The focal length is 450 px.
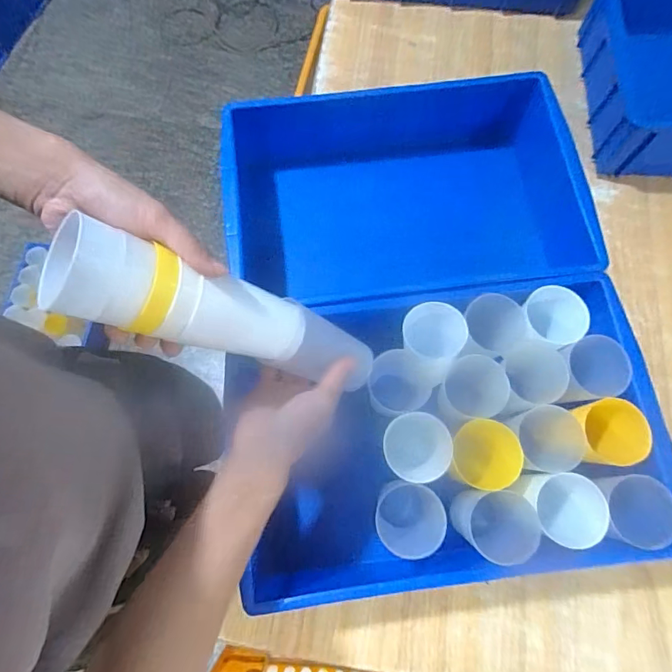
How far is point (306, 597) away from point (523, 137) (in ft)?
1.933

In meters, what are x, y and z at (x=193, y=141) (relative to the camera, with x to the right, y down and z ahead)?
(-0.483, -0.658, 1.508)

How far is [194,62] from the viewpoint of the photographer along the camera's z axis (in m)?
1.611

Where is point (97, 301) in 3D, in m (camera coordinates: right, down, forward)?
(-0.144, -0.021, 0.270)

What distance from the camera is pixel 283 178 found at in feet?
1.965

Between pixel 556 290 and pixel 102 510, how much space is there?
0.461 meters

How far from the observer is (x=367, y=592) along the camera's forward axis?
0.387 metres

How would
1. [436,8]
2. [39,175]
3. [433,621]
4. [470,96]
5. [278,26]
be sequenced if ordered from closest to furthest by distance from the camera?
[39,175] < [433,621] < [470,96] < [436,8] < [278,26]

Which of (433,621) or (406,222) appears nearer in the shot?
(433,621)

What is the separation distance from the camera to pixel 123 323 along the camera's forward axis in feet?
0.956

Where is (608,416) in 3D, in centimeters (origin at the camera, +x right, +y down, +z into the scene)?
(28.8, 8.5, 47.3)

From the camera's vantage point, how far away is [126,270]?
0.278 metres

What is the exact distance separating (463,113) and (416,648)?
0.634m

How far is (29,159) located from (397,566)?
417mm

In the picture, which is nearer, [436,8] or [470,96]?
[470,96]

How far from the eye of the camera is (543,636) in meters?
0.472

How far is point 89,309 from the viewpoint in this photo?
0.273m

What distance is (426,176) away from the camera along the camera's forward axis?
0.619 metres

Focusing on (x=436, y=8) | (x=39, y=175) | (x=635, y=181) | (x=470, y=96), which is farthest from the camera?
(x=436, y=8)

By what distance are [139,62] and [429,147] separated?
1.478 metres

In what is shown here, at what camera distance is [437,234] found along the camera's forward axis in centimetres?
62.0

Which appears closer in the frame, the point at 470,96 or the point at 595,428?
the point at 595,428

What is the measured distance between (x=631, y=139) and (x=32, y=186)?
2.211 ft
